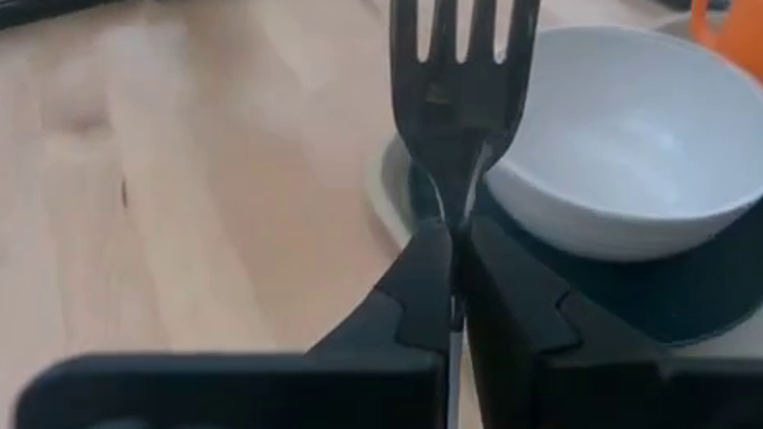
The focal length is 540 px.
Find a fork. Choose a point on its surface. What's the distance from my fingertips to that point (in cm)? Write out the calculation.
Where the fingertips would meet: at (455, 256), depth ≈ 10.9 cm
Fork: at (458, 98), depth ≈ 10.6 cm
Ahead = object depth - fingertip depth = 10.6 - 10.9 = -0.3 cm
Right of the fingertips ≈ 0.0 cm
Down from the fingertips ≈ -3.2 cm
Total distance = √(ahead² + right² + down²) = √((-0.3)² + 0.0² + (-3.2)²) = 3.2 cm
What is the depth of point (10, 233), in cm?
32.2
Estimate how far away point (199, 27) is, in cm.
48.7
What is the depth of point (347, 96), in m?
0.405
